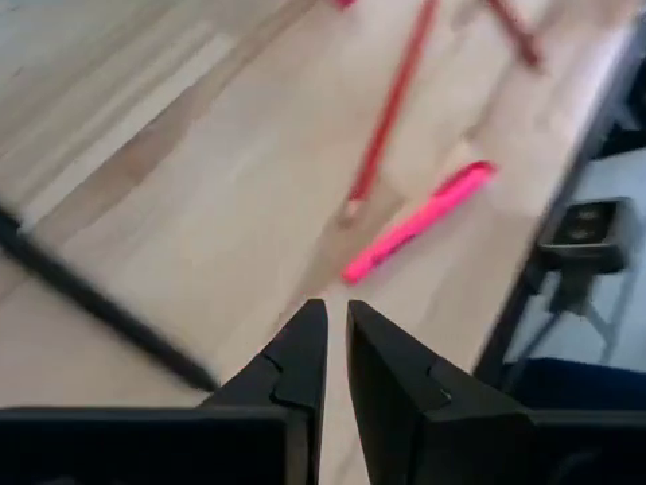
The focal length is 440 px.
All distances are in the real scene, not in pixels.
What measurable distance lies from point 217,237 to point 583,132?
1.042 ft

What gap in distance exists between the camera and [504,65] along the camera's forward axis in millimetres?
314

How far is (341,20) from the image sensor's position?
0.24 metres

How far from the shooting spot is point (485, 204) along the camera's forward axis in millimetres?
289

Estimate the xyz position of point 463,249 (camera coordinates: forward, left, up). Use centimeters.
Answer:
(27.4, -8.7, -0.5)

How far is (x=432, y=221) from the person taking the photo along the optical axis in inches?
10.07

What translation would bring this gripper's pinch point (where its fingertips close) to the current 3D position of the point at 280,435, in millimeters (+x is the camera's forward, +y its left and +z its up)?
(-75, 8, 4)

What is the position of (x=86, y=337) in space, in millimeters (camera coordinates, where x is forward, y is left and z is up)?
(163, 91, -37)

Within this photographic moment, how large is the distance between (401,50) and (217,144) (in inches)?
5.34

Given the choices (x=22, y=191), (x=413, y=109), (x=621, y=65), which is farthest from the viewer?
(x=621, y=65)

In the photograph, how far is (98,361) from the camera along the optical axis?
0.540 feet

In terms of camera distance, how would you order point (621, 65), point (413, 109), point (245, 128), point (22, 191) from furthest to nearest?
point (621, 65), point (413, 109), point (245, 128), point (22, 191)

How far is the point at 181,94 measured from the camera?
0.627ft

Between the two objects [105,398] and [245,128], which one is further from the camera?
[245,128]

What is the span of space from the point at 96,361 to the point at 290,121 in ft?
0.46

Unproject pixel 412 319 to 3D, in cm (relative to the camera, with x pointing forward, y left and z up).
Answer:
(24.8, -5.0, -4.4)

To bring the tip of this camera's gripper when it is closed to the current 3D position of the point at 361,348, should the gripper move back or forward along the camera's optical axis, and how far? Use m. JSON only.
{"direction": "back", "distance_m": 0.023}

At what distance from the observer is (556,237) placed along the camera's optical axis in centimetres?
29.4

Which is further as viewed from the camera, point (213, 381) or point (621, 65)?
point (621, 65)

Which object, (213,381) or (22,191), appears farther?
(213,381)

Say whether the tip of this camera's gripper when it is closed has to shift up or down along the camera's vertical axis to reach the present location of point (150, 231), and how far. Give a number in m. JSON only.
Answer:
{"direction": "up", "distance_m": 0.025}

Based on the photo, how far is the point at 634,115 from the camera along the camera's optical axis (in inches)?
24.57

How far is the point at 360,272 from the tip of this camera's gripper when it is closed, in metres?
0.12

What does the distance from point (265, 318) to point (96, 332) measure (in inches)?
2.84

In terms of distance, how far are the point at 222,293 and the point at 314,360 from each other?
5.00 inches

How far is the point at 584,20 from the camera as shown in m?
0.38

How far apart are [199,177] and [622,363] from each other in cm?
226.2
